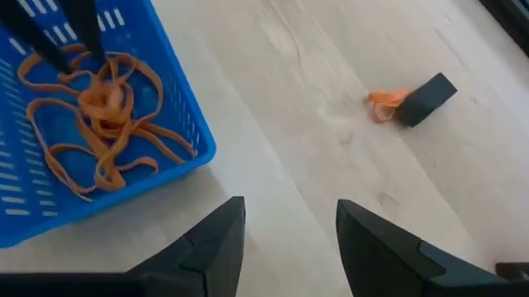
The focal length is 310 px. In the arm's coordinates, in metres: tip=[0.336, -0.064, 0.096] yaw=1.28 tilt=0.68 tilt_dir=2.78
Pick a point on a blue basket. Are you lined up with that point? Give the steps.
Blue basket: at (25, 202)
Where the gripper would land, going straight down: (269, 233)
Error right in the image: about -0.138 m
Error up in the image: about 0.012 m
Image right, in the arm's axes = (cos(yaw), sin(yaw)) = (cos(1.28), sin(1.28)) = (0.287, 0.958)
Image up, in the arm's axes = (-sin(yaw), cos(yaw)) = (-0.958, 0.287)
Move = error right * image right + error up * image up = -0.138 * (0.287, 0.958) + 0.012 * (-0.958, 0.287) = (-0.051, -0.129) m
Goal = tip + move = (0.336, -0.064) + (-0.051, -0.129) = (0.285, -0.193) m
Length of the move = sqrt((-0.051)^2 + (-0.129)^2) = 0.139 m
Lined up (within 0.02 m)? 0.139 >= 0.02, so no
